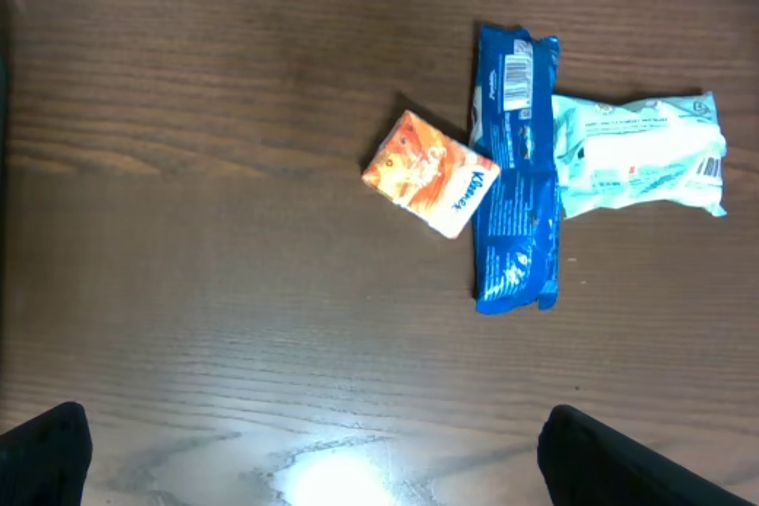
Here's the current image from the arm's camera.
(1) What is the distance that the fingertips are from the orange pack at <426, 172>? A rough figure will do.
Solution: That's about 23 centimeters.
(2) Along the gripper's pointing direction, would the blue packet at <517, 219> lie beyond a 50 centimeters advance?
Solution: No.
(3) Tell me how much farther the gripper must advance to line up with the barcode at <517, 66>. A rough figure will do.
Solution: 25 centimeters in the pointing direction.
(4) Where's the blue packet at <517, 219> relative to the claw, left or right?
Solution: That's right.
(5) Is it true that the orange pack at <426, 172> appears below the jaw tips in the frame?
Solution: No.
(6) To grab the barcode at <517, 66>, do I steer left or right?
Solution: right
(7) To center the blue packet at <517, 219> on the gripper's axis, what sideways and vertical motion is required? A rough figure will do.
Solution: Move 13 centimeters to the right and 3 centimeters down.
